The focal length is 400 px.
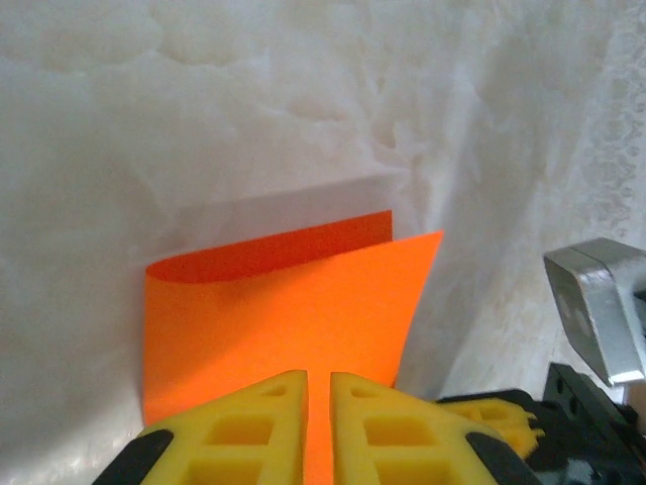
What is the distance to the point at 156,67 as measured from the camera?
0.09 m

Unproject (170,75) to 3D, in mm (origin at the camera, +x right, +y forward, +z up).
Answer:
(-34, 92, 40)

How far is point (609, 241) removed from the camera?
0.477ft

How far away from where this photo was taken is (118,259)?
0.295ft

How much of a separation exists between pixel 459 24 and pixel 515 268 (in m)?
0.14

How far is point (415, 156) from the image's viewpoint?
158 millimetres

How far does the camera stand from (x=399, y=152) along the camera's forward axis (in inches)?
5.92

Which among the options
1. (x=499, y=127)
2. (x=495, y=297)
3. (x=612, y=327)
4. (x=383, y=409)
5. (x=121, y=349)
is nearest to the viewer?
(x=383, y=409)

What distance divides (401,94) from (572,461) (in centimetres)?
13.7

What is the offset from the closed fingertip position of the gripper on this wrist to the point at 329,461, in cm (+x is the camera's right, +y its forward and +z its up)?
(0.4, 5.5, -4.7)

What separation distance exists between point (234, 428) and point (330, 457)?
92mm

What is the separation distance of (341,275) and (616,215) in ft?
1.25

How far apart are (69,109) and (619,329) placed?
6.30 inches

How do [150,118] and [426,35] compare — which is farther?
[426,35]

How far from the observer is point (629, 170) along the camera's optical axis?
396 millimetres

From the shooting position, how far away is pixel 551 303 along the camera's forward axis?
293 millimetres

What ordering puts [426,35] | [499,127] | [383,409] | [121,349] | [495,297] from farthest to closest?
[495,297] > [499,127] > [426,35] > [121,349] > [383,409]

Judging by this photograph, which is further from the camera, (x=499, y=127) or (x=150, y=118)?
(x=499, y=127)

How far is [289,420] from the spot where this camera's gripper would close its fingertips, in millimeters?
28

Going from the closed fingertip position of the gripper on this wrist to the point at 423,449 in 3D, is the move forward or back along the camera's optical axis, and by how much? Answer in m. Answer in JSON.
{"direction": "back", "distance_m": 0.034}

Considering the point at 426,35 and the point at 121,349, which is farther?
the point at 426,35

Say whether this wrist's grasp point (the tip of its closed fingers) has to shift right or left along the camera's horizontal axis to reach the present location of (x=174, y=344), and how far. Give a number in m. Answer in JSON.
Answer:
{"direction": "left", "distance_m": 0.037}

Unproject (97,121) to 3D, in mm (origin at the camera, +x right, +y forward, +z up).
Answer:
(-46, 83, 26)

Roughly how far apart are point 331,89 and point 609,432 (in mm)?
153

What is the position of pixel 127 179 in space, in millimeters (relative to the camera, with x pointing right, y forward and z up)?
(-42, 89, 15)

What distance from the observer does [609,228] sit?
0.37 meters

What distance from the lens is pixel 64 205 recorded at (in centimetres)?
8.1
